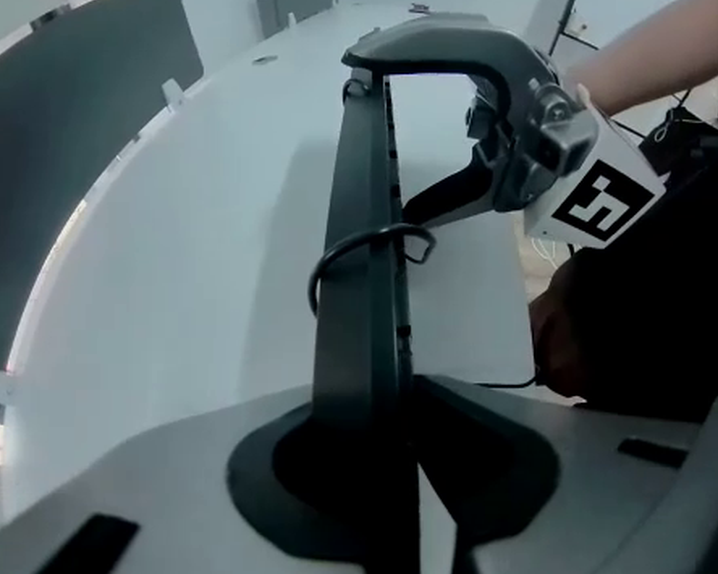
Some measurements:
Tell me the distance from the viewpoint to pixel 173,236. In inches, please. I'd estimate 8.8 inches.
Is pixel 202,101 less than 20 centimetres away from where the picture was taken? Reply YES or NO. NO
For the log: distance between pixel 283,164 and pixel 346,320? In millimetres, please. Approximately 249 millimetres.
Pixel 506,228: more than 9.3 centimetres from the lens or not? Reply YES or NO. YES
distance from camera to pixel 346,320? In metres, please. Pixel 346,320 sits about 0.086 metres away.
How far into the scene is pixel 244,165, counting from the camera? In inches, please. Its depth is about 10.5 inches.
